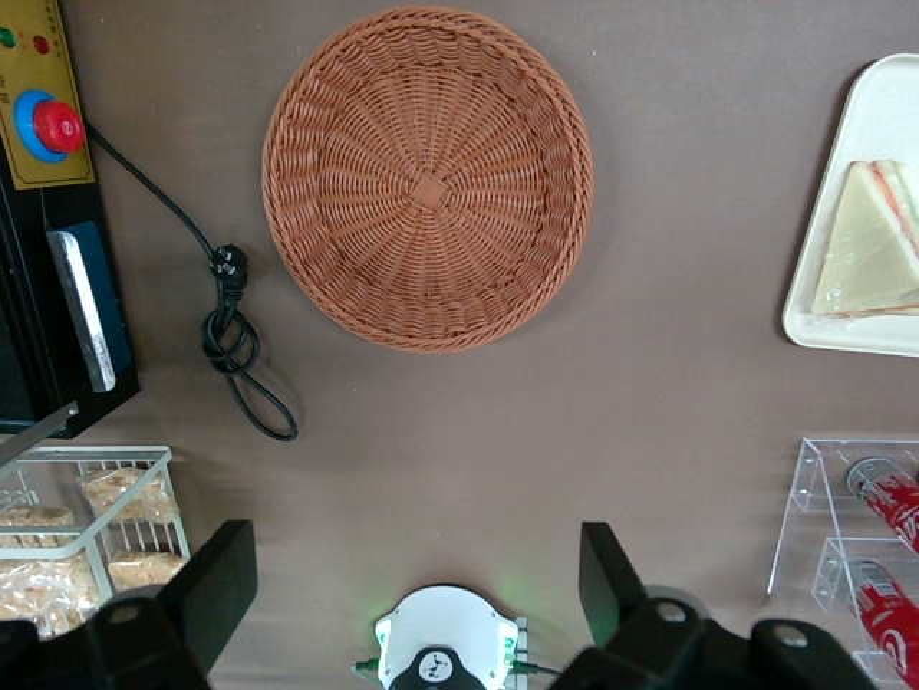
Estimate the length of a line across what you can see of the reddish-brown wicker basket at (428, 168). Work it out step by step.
Physical span ≈ 28.8 cm
Edge pixels: (263, 179), (592, 179)
Apparent span = 592 − 263 = 329 px
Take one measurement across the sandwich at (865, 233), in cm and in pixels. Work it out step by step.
Physical span ≈ 13.6 cm
Edge pixels: (865, 161), (865, 311)
Apparent span = 311 − 161 = 150 px
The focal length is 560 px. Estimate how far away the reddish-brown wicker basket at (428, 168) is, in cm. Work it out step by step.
Depth = focal length × physical span ÷ apparent span = 560 × 28.8 ÷ 329 = 49.0 cm
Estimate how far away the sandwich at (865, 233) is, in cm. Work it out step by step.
Depth = focal length × physical span ÷ apparent span = 560 × 13.6 ÷ 150 = 50.8 cm
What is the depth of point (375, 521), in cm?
68.6
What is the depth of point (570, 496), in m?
0.656
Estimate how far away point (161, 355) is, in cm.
62.2
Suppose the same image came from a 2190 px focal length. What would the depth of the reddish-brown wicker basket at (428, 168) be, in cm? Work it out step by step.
Depth = focal length × physical span ÷ apparent span = 2190 × 28.8 ÷ 329 = 191.7 cm
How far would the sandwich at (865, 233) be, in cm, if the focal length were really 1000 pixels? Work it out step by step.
Depth = focal length × physical span ÷ apparent span = 1000 × 13.6 ÷ 150 = 90.7 cm
